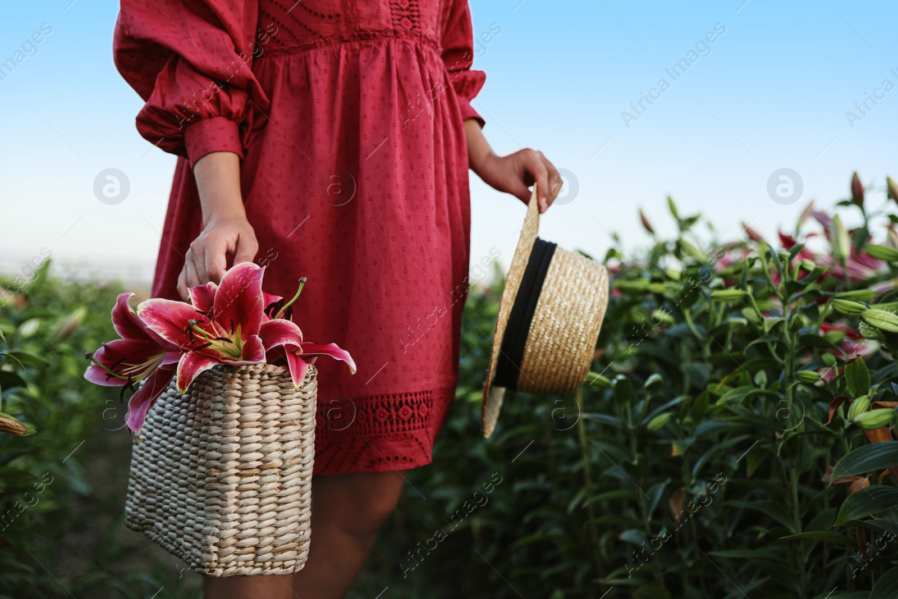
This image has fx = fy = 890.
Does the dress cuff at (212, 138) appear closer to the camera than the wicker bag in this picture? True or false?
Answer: False.
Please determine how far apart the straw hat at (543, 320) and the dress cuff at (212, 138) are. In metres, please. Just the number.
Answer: 0.464
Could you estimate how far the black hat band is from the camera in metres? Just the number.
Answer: 1.150
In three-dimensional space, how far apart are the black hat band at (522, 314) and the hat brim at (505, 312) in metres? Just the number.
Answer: 0.052
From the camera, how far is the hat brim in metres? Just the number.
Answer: 1.104
